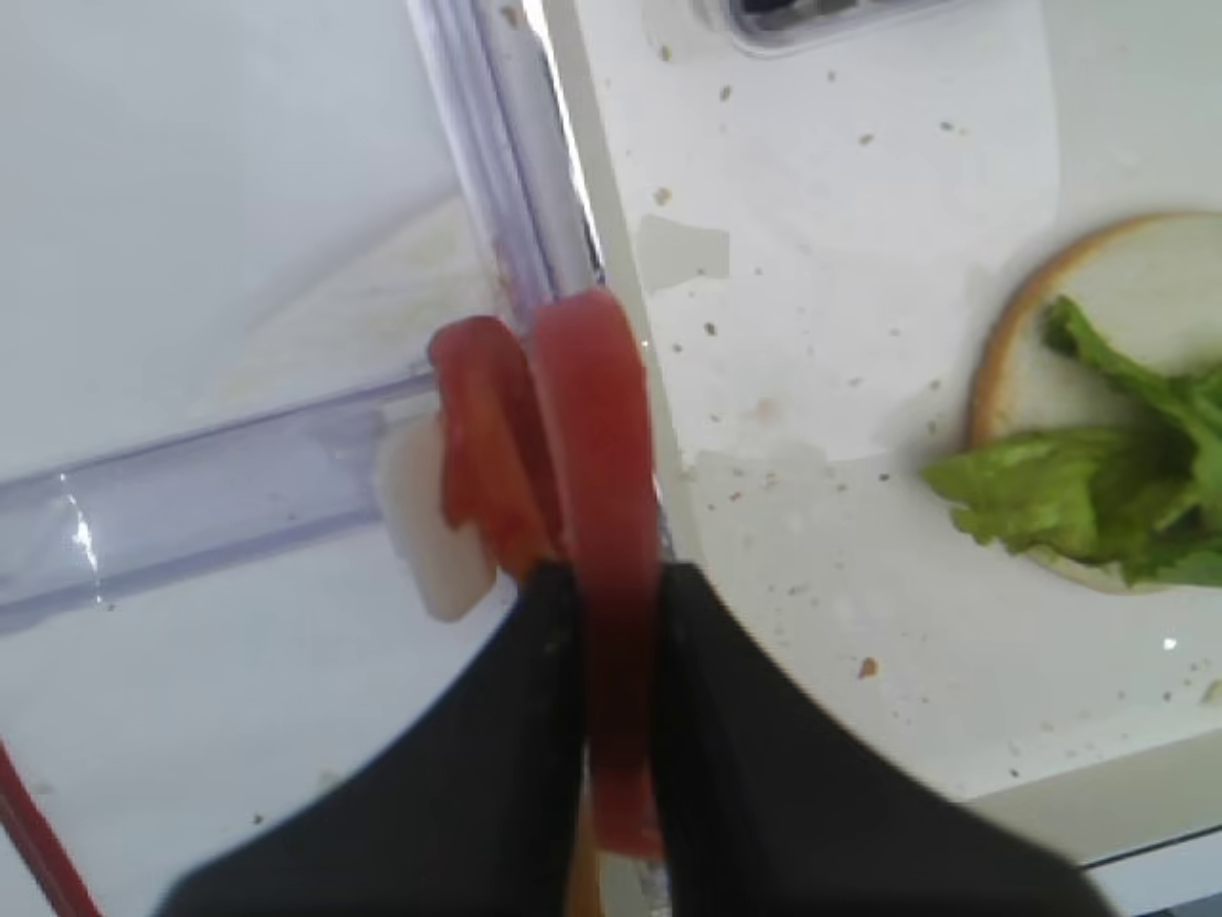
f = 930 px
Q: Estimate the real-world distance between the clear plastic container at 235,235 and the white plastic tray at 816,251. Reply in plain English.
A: My estimate is 5.1in.
